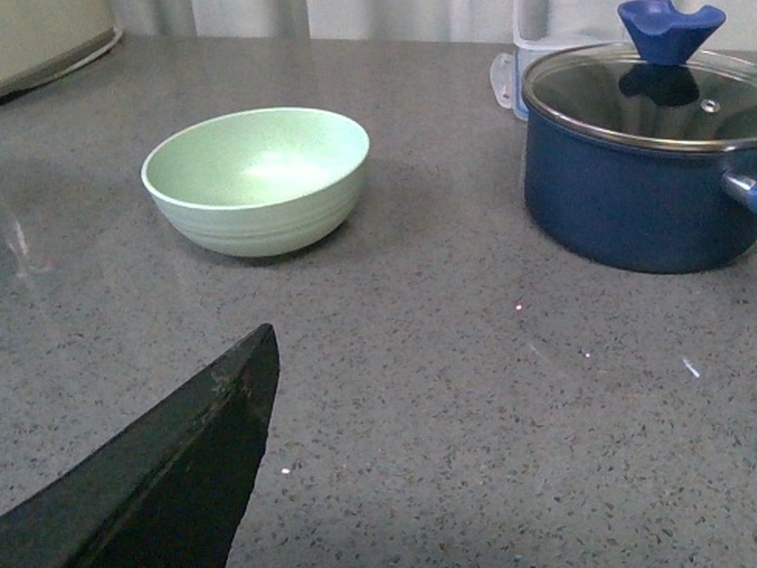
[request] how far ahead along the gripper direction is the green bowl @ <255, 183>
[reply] 312 millimetres
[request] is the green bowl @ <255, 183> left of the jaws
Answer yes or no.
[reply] yes
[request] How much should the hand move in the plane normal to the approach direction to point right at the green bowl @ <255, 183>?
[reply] left by 163 millimetres and down by 139 millimetres
